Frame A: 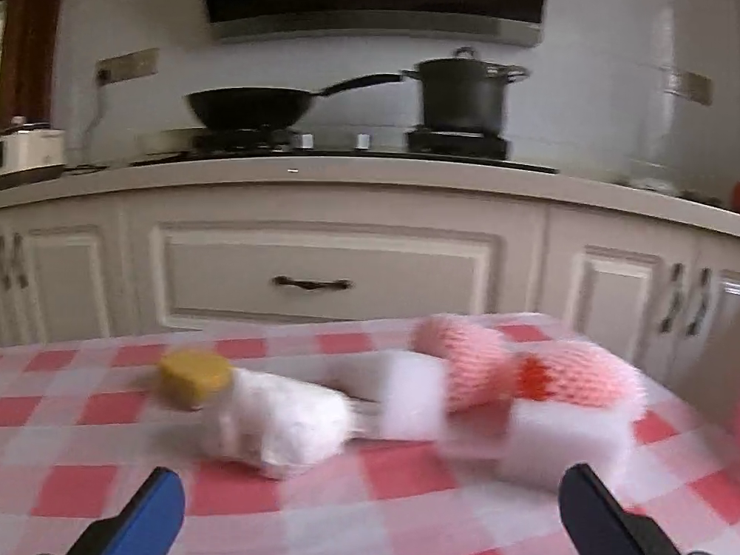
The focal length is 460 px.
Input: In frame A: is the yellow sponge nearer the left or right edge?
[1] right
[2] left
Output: 2
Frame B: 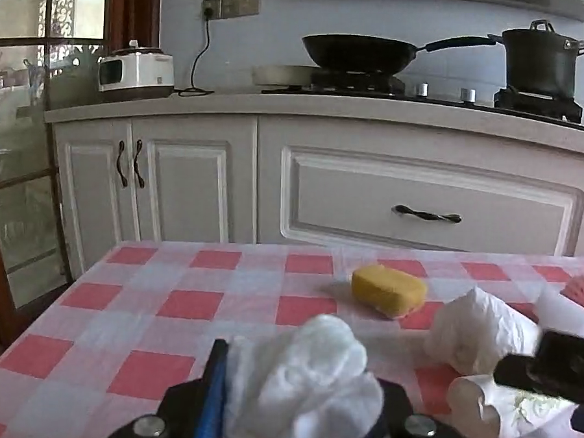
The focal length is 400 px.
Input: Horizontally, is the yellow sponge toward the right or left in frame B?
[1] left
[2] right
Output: 2
